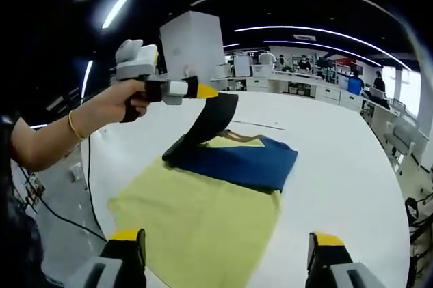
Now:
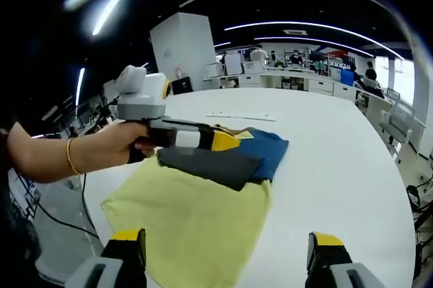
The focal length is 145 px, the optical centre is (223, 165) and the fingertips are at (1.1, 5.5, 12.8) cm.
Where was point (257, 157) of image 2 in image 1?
[267, 166]
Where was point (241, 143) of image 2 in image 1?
[252, 151]
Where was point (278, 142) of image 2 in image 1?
[287, 152]
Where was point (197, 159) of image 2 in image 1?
[206, 163]
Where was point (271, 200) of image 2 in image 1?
[280, 210]
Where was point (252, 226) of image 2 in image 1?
[261, 234]
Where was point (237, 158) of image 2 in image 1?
[247, 166]
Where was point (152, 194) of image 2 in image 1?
[160, 195]
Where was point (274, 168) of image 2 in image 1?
[284, 179]
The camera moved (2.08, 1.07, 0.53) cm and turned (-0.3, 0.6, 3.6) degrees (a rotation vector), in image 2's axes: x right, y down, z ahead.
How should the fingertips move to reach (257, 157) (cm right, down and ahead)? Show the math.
In image 1: (267, 166)
Lens distortion: small
With the camera's turn undone = (267, 166) rotated by (0.3, -0.6, -3.6) degrees = (265, 163)
Shift in x = 265 - 257 = 8 px, too small to triangulate
Estimated depth ~ 30.2 cm
Right of the camera = (x - centre x) * depth / focal length = (257 - 223) * 30.2 / 145 = 7.1 cm
Down from the camera = (y - centre y) * depth / focal length = (157 - 165) * 30.2 / 145 = -1.7 cm
From the fingertips = (right, down, depth) - fingertips = (7.1, -1.7, 30.2) - (1.1, 5.5, 12.8) = (6.0, -7.2, 17.4) cm
If I closed now, would that point be between the fingertips? no
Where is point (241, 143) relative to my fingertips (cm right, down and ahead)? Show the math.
In image 1: (252, 151)
Lens distortion: small
With the camera's turn undone = (252, 151) rotated by (0.3, -0.6, -3.6) degrees = (249, 149)
Shift in x = 249 - 241 = 8 px, too small to triangulate
Estimated depth ~ 35.2 cm
Right of the camera = (x - centre x) * depth / focal length = (241 - 223) * 35.2 / 145 = 4.4 cm
Down from the camera = (y - centre y) * depth / focal length = (143 - 165) * 35.2 / 145 = -5.3 cm
From the fingertips = (right, down, depth) - fingertips = (4.4, -5.3, 35.2) - (1.1, 5.5, 12.8) = (3.3, -10.8, 22.4) cm
If I closed now, would that point be between the fingertips? no
